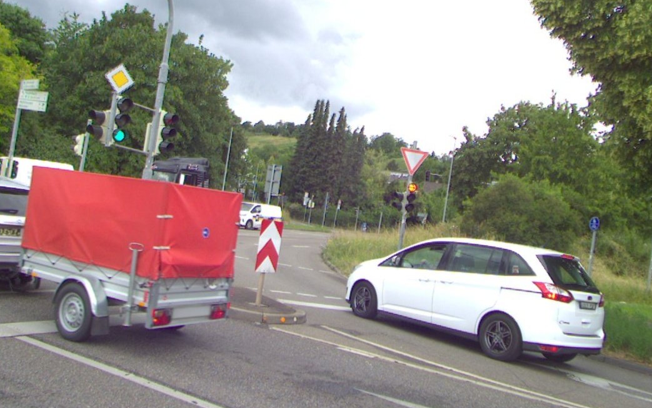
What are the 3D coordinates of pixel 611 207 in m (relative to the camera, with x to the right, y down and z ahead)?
(14.64, 0.17, 32.17)

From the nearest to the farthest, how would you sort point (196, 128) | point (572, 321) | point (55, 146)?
point (572, 321), point (55, 146), point (196, 128)

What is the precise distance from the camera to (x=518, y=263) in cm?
907

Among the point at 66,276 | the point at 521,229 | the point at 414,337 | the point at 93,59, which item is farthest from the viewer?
the point at 93,59

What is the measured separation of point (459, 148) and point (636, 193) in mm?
33208

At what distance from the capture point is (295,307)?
1044 cm

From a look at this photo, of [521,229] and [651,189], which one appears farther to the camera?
[521,229]

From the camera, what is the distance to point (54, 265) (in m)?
6.33

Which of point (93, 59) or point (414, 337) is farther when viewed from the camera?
point (93, 59)

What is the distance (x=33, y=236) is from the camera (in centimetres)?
741

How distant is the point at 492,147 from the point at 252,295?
39.8m

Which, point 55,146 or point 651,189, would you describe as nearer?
point 651,189

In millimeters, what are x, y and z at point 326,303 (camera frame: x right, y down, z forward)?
(-12, 1894, 12267)

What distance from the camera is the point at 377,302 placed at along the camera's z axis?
10642 millimetres

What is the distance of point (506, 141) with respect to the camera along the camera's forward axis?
43899 mm

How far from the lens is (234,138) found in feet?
234

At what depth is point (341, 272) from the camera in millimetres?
20626

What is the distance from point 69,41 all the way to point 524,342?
204 feet

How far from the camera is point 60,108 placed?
54334mm

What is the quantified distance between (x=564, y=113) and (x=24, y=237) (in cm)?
3364

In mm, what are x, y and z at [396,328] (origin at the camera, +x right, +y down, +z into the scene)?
(1148, 1981, 10182)

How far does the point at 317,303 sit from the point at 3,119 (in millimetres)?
43548

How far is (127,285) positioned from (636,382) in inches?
292
